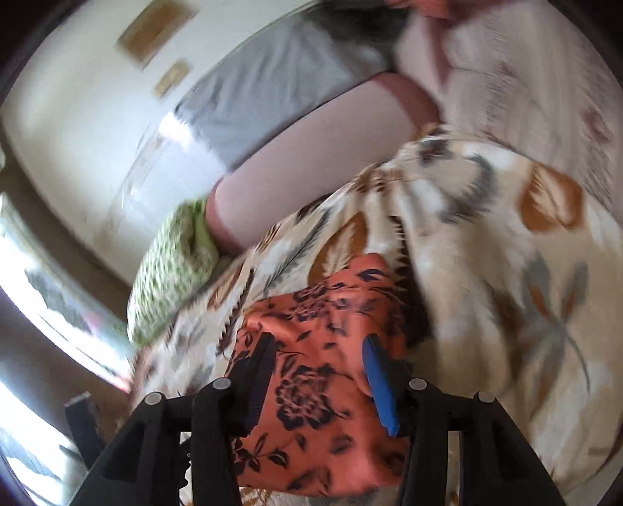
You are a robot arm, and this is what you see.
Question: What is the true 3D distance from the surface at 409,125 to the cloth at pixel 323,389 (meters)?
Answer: Around 0.624m

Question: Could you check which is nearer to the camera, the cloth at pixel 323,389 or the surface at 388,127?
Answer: The cloth at pixel 323,389

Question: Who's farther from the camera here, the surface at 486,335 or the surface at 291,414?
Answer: The surface at 291,414

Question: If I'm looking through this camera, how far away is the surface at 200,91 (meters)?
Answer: Around 0.565m

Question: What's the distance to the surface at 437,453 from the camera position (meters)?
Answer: Around 0.045m

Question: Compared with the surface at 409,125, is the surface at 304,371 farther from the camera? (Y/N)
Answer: N

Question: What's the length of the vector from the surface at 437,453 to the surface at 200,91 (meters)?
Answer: Around 0.950m

